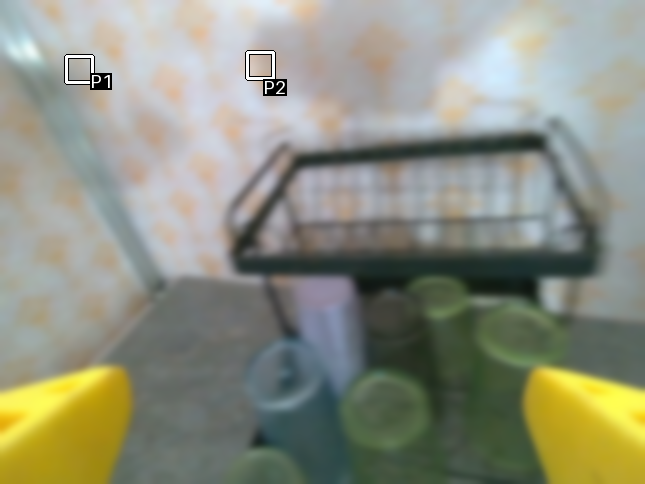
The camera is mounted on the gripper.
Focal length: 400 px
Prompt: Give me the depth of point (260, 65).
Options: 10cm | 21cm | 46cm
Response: 46cm

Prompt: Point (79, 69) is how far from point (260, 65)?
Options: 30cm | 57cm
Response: 30cm

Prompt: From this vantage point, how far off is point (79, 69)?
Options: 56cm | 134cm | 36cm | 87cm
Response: 56cm

